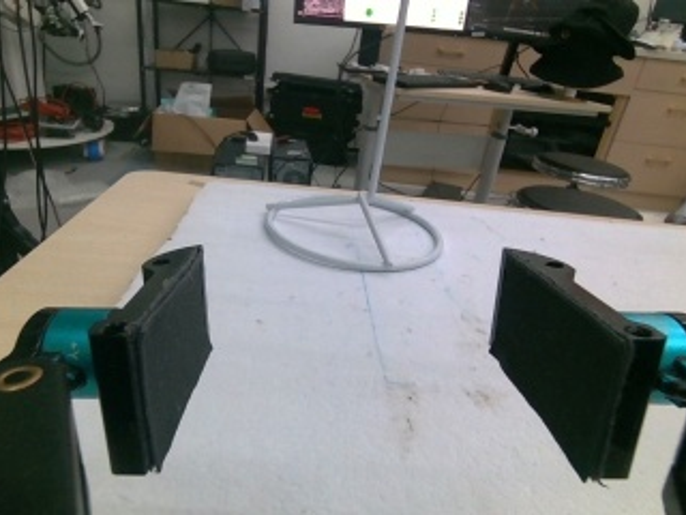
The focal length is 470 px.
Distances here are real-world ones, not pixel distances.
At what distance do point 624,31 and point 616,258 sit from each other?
150.3 cm

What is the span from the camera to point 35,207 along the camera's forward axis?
1.90 m

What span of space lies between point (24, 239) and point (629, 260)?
4.223ft

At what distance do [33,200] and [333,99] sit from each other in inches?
65.14

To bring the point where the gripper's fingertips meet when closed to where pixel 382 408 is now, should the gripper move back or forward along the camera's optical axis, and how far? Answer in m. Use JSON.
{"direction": "forward", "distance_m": 0.089}

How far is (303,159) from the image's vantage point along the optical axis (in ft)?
5.79

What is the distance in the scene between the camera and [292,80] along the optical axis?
271.9cm

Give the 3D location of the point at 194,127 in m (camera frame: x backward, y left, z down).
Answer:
(-2.471, 0.812, -0.705)

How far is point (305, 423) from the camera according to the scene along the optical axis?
0.19 m

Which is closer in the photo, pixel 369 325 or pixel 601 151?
pixel 369 325

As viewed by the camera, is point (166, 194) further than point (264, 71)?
No

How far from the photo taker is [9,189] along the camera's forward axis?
2017mm

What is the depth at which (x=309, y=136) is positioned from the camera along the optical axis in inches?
111.51

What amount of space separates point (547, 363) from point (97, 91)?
3.48m

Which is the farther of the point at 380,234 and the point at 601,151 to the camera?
the point at 601,151

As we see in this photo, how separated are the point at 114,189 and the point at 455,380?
0.37m

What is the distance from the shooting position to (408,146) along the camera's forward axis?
279.3 centimetres

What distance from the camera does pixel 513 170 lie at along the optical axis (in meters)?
2.65

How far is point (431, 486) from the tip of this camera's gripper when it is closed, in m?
0.10

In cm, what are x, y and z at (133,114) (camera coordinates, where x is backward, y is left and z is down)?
(-290.5, 135.4, -92.3)

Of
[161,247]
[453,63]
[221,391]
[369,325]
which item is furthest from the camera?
[453,63]

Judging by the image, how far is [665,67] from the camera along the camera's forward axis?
2.69 meters

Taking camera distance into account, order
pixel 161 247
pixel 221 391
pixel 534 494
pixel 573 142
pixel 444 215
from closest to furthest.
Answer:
pixel 534 494
pixel 221 391
pixel 161 247
pixel 444 215
pixel 573 142

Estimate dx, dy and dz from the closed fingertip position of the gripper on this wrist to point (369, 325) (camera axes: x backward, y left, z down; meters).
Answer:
(-0.144, -0.014, 0.030)

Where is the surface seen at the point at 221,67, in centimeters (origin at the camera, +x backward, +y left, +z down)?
(-288.0, 76.8, -119.9)

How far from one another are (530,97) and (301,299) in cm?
160.7

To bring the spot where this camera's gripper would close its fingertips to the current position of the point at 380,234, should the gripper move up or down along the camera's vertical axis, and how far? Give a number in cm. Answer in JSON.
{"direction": "up", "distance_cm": 2.4}
